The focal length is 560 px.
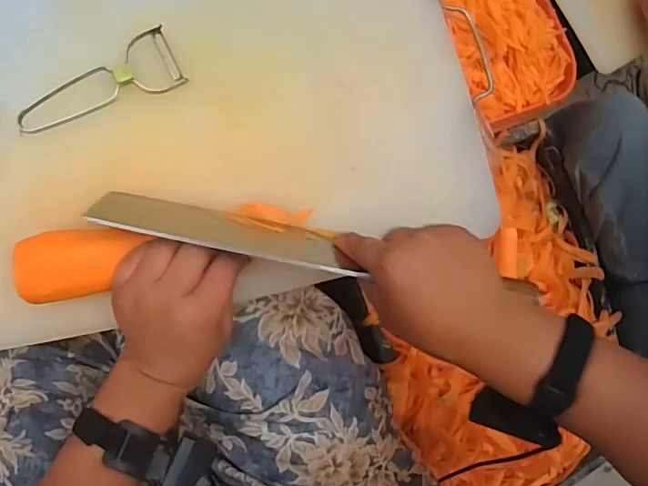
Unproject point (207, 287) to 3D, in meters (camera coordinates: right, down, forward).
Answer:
(-0.076, 0.030, 0.363)

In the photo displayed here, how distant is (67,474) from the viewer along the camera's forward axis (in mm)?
325

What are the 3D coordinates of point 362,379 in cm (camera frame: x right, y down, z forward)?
(3.8, 12.5, 51.1)

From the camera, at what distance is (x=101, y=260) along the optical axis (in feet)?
1.200

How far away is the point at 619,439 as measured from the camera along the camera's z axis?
29.8 cm

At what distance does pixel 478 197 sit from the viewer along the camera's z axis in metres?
0.487

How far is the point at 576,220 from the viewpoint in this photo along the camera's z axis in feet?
2.389

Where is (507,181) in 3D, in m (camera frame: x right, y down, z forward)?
(0.236, -0.074, 0.682)

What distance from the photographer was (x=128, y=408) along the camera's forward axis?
36.1 cm

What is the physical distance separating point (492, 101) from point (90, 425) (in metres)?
0.540

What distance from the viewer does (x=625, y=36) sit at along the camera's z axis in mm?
651

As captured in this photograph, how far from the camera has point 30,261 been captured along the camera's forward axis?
352 millimetres

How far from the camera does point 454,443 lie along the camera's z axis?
2.025ft
